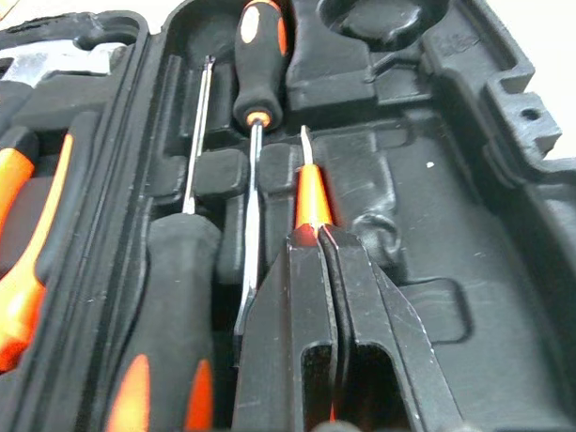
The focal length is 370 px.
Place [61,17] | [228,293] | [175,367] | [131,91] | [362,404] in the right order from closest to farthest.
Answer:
[362,404] → [175,367] → [228,293] → [131,91] → [61,17]

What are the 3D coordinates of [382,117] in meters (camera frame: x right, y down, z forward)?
(0.037, -0.039, 0.147)

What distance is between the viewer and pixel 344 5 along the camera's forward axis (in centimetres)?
17.6

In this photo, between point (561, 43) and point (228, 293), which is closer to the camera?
point (228, 293)

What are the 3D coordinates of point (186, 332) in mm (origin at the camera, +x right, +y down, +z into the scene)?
(-26, 30, 94)

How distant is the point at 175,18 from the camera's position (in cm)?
18.0

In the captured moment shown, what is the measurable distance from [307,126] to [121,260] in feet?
0.280

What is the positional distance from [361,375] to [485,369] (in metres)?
0.052

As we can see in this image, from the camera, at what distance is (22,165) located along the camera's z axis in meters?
0.152

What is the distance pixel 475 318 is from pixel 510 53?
0.092 meters

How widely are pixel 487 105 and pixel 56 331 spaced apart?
14.7 centimetres

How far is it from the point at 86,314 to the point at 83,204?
41 mm

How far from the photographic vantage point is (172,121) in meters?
0.148

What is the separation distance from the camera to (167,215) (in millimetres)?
126

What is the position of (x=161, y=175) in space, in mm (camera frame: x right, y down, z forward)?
(-45, -14, 131)

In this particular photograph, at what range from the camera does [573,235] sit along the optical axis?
0.312 feet

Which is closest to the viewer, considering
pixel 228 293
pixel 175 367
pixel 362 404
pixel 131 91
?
pixel 362 404

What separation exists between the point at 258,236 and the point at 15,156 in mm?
114

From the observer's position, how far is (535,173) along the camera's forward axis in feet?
0.337

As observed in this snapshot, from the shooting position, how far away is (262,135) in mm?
141

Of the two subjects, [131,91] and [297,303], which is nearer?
[297,303]

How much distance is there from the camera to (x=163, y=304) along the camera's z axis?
0.099m

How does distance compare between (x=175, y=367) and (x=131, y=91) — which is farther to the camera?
(x=131, y=91)
